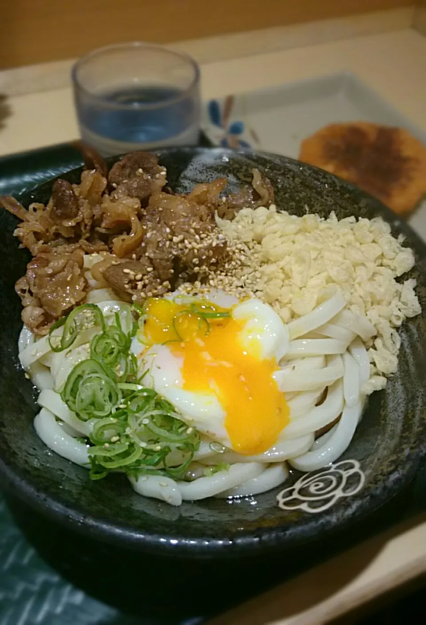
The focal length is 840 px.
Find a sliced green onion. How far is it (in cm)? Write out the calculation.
Pixel: (91, 391)
Edge pixels: (79, 362), (102, 416)
Size in the image = √((102 − 79)² + (416 − 362)²) = 59 px
Actual size ≈ 2.3 cm
Depth = focal length × actual size / size in the image = 840 × 2.3 / 59 = 32.7 cm
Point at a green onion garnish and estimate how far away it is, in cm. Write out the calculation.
Pixel: (122, 404)
Edge pixels: (72, 312), (162, 474)
Size in the image = √((162 − 72)² + (474 − 312)²) = 185 px
Actual size ≈ 7.2 cm
Depth = focal length × actual size / size in the image = 840 × 7.2 / 185 = 32.7 cm
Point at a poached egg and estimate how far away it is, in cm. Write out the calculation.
Pixel: (218, 365)
Edge pixels: (155, 297), (278, 438)
Size in the image = √((278 − 155)² + (438 − 297)²) = 187 px
Actual size ≈ 7.5 cm
Depth = focal length × actual size / size in the image = 840 × 7.5 / 187 = 33.7 cm
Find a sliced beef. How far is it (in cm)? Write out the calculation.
Pixel: (51, 288)
Edge pixels: (28, 326), (76, 249)
Size in the image = √((76 − 28)² + (326 − 249)²) = 91 px
Actual size ≈ 3.9 cm
Depth = focal length × actual size / size in the image = 840 × 3.9 / 91 = 36.0 cm
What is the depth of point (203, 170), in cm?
41.8
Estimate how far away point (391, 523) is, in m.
0.343
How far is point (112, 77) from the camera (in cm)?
58.3
